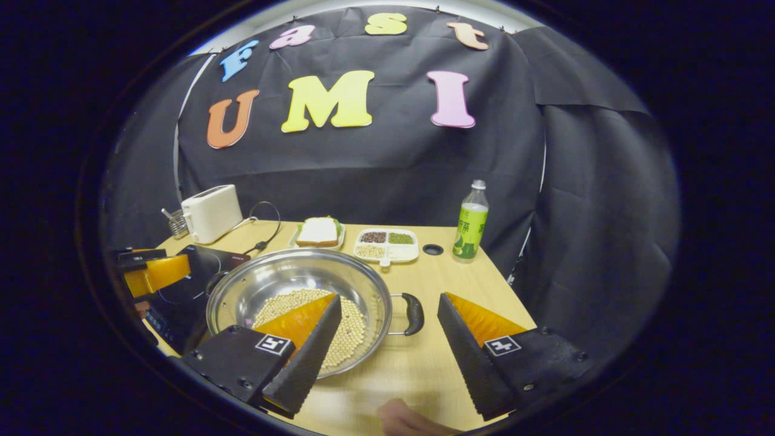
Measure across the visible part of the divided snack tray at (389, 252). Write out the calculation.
True size ≈ 16.8 cm
Opposite edges: (353, 247), (418, 247)
Size in pixels = 418 − 353 = 65 px
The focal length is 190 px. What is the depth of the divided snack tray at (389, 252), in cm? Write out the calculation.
Depth = focal length × true size / size in pixels = 190 × 16.8 / 65 = 49.1 cm
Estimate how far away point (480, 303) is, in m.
0.312
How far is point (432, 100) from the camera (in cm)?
58.4
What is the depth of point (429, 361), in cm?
20.6
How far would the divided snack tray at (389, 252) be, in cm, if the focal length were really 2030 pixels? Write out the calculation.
Depth = focal length × true size / size in pixels = 2030 × 16.8 / 65 = 524.7 cm
